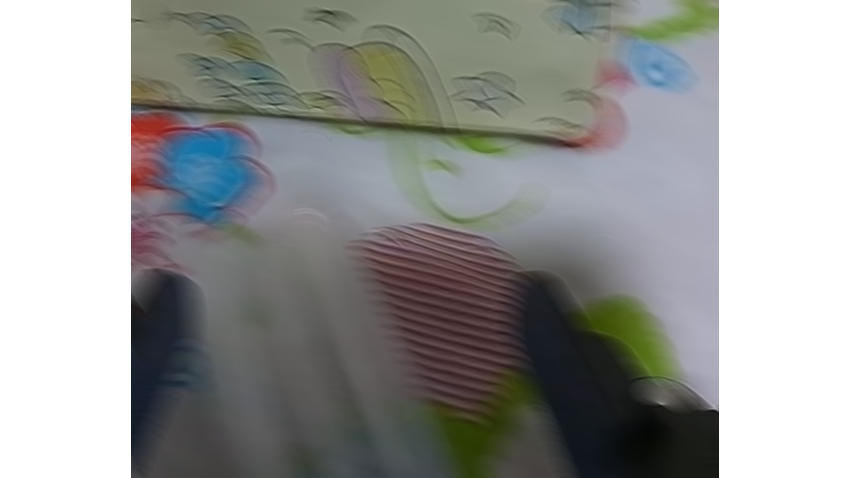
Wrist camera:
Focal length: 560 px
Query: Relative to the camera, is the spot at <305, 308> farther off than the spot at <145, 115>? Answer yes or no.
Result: no
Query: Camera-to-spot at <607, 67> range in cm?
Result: approx. 14.3 cm
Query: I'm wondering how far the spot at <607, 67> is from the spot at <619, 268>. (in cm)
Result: approx. 5.7 cm
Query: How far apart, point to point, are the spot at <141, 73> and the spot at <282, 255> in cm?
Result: approx. 8.1 cm
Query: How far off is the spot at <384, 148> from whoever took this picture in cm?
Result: approx. 17.7 cm
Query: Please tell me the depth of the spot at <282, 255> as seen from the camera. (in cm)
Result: approx. 15.7 cm
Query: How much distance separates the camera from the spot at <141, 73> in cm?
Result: approx. 16.4 cm
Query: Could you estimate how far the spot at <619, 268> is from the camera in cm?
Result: approx. 15.4 cm
